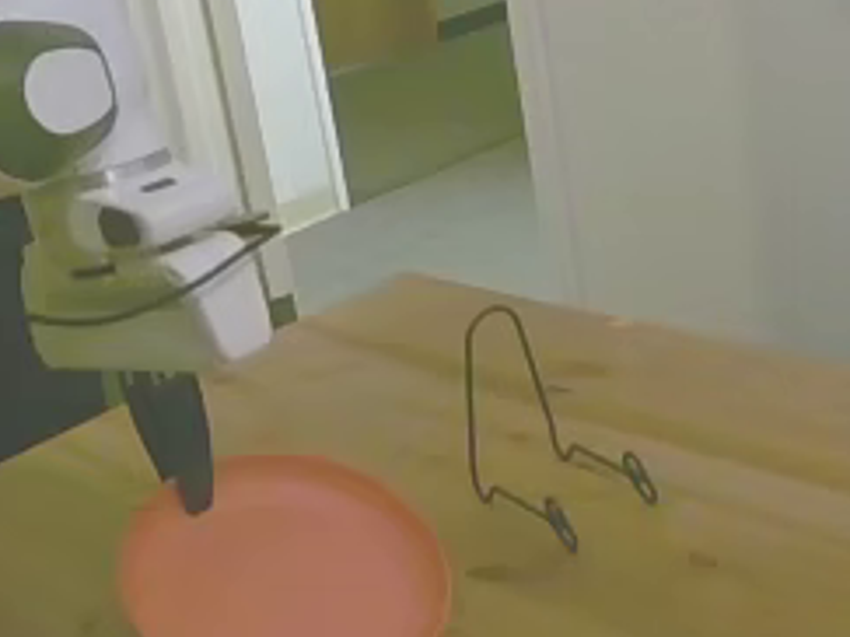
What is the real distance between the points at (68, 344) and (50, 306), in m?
0.03
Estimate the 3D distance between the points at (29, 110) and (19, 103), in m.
0.007
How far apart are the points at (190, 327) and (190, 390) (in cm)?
7.8
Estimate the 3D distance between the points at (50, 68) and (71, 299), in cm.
19.4
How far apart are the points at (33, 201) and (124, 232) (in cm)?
6.8
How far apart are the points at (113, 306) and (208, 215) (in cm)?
9.8
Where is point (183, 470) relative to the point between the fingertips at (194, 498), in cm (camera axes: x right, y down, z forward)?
-0.1, -2.2, -1.9
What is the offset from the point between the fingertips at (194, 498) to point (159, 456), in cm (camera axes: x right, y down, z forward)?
-1.9, -2.8, -0.9
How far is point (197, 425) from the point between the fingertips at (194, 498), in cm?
5.1
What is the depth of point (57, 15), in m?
0.76
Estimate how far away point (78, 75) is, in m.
0.73
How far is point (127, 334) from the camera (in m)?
0.81
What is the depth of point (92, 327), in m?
0.83
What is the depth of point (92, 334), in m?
0.84
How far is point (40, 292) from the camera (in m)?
0.86
